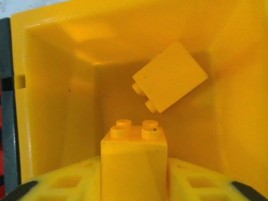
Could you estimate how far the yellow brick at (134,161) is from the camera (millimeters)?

Its depth is about 77 millimeters.

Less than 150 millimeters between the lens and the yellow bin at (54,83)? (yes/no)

yes

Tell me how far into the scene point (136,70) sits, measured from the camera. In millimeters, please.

Looks like 143 millimeters.

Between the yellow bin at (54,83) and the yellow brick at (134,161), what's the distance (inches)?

They're about 2.6 inches apart.

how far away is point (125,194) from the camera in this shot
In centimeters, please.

Around 7.8 centimeters.

